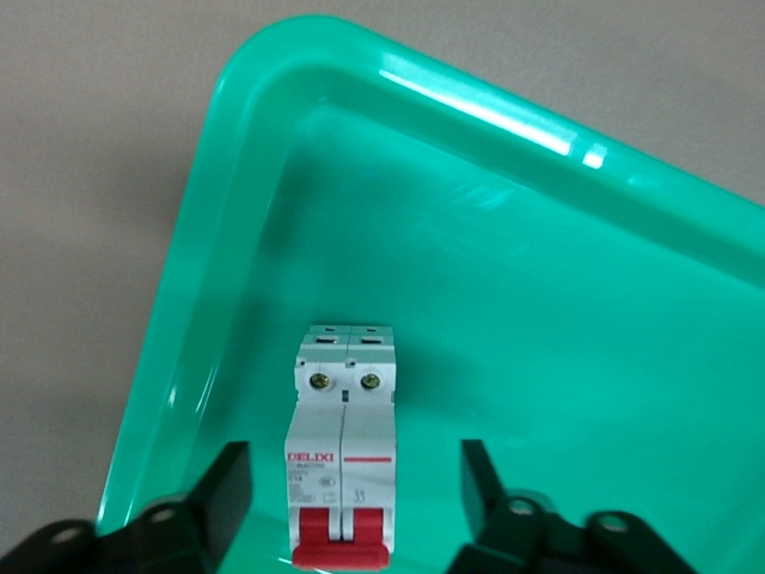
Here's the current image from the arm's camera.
- the green tray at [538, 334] left/right of gripper: right
- Wrist camera up/down from the tool axis toward the breaker: up
- the green tray approach depth from the gripper tips: 4 cm
